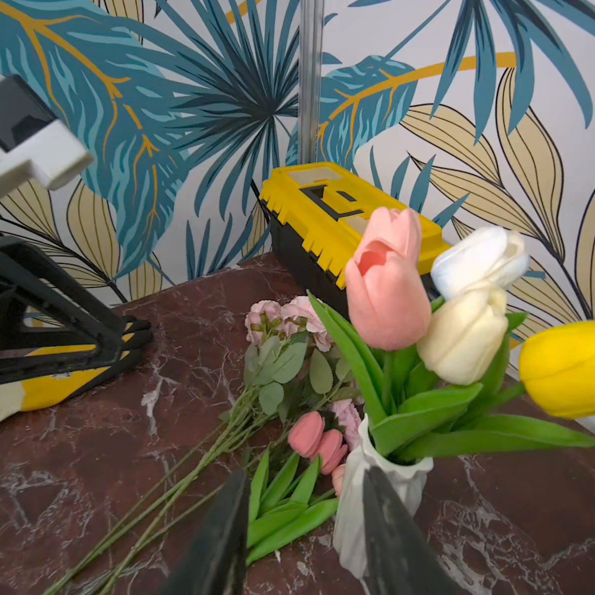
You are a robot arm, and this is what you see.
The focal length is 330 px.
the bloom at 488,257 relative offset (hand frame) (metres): 0.083 right, 0.033 up and 0.082 forward
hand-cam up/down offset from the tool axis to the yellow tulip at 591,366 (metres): 0.013 up
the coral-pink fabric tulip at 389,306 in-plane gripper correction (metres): 0.032 right and 0.026 up
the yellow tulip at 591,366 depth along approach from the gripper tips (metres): 0.034
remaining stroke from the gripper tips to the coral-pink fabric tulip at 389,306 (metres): 0.051
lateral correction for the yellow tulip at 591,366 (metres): 0.101 right
